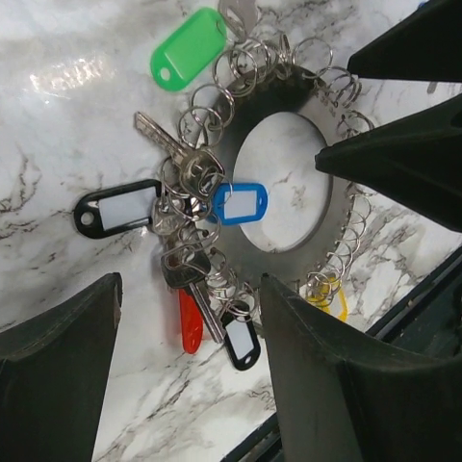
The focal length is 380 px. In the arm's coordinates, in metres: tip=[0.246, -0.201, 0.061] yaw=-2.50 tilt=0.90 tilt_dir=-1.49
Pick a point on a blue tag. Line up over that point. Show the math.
Blue tag: pixel (243, 204)
Going straight down, the gripper lands at: (138, 260)
Gap right in the image ≈ 0.061 m
Gap up in the image ≈ 0.027 m
Image right, in the arm's axes = (cos(yaw), sin(yaw)) = (cos(-2.50), sin(-2.50)) = (-0.801, -0.598)
Image up, in the arm's axes = (-sin(yaw), cos(yaw)) = (0.598, -0.801)
Move = gap right × image right + gap up × image up = 0.061 × (-0.801, -0.598) + 0.027 × (0.598, -0.801) = (-0.033, -0.058) m
New position = tip + move = (0.246, -0.201) + (-0.033, -0.058) = (0.213, -0.259) m
Distance to move = √((-0.033)² + (-0.058)²) = 0.067 m
Lined up before moving (within 0.02 m)? 0.067 ≥ 0.02, so no
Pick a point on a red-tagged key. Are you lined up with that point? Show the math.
Red-tagged key: pixel (189, 312)
Going straight down, the gripper lands at: (138, 260)
Gap right in the image ≈ 0.025 m
Gap up in the image ≈ -0.030 m
Image right, in the arm's axes = (cos(yaw), sin(yaw)) = (cos(-2.50), sin(-2.50)) = (-0.801, -0.598)
Image up, in the arm's axes = (-sin(yaw), cos(yaw)) = (0.598, -0.801)
Move = gap right × image right + gap up × image up = 0.025 × (-0.801, -0.598) + (-0.030) × (0.598, -0.801) = (-0.038, 0.009) m
New position = tip + move = (0.246, -0.201) + (-0.038, 0.009) = (0.208, -0.192) m
Distance to move = √((-0.038)² + 0.009²) = 0.039 m
Lined up (within 0.02 m)? 0.039 ≥ 0.02, so no
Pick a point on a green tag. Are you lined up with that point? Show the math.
Green tag: pixel (199, 38)
Going straight down, the gripper lands at: (138, 260)
Gap right in the image ≈ 0.033 m
Gap up in the image ≈ 0.110 m
Image right, in the arm's axes = (cos(yaw), sin(yaw)) = (cos(-2.50), sin(-2.50)) = (-0.801, -0.598)
Image up, in the arm's axes = (-sin(yaw), cos(yaw)) = (0.598, -0.801)
Move = gap right × image right + gap up × image up = 0.033 × (-0.801, -0.598) + 0.110 × (0.598, -0.801) = (0.039, -0.108) m
New position = tip + move = (0.246, -0.201) + (0.039, -0.108) = (0.285, -0.309) m
Distance to move = √(0.039² + (-0.108)²) = 0.115 m
Lined up (within 0.02 m)? 0.115 ≥ 0.02, so no
